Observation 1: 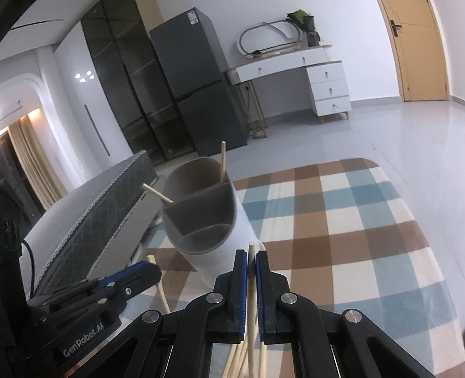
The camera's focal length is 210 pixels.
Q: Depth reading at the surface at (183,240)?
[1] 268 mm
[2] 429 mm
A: 1
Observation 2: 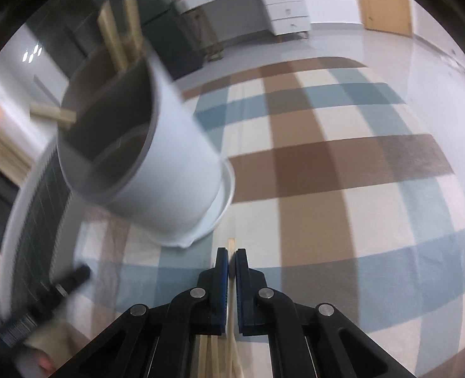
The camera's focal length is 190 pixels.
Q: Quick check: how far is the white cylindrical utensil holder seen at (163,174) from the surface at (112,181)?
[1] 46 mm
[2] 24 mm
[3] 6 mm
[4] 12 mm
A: 1
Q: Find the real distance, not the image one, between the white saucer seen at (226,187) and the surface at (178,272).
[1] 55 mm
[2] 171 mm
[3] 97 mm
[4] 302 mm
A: 3
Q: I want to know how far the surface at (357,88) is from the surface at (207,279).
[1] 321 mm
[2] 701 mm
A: 1
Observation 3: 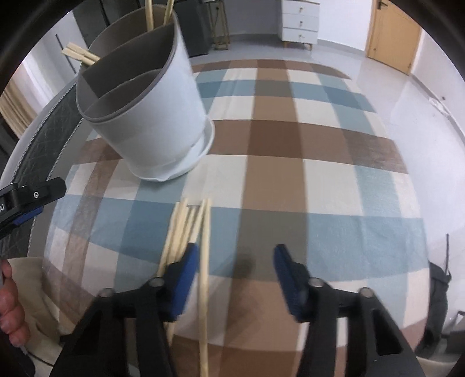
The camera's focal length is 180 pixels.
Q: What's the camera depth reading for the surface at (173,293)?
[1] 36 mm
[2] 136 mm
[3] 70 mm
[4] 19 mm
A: 3
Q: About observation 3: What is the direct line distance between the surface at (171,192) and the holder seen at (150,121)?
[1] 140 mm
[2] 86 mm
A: 2
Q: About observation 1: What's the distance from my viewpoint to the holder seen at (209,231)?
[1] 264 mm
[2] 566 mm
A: 1
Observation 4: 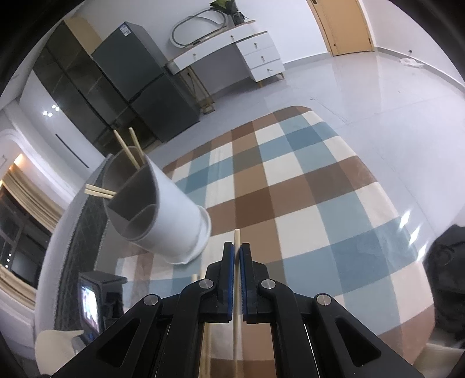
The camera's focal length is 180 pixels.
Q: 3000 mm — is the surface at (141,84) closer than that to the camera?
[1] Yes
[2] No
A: 1
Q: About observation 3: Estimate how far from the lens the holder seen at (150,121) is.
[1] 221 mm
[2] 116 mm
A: 2
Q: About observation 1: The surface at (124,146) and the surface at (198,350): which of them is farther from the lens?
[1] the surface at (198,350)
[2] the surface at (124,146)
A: 2
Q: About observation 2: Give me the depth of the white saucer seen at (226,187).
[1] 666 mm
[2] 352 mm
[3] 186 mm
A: 3
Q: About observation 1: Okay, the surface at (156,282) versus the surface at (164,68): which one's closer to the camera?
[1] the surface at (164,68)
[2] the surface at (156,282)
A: 2
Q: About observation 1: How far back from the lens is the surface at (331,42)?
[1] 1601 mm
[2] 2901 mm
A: 1
